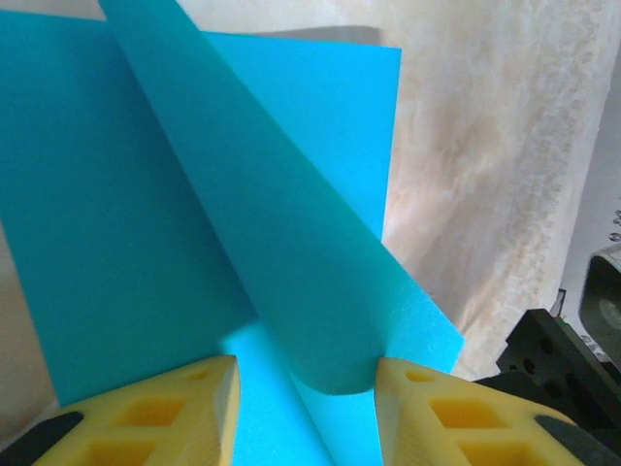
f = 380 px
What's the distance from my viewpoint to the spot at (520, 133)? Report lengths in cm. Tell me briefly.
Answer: Roughly 23.1 cm from the viewpoint.
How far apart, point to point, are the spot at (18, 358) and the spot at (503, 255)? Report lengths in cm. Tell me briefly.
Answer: That's roughly 28.0 cm.
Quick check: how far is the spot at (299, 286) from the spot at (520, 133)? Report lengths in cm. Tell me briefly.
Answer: They're about 21.4 cm apart.
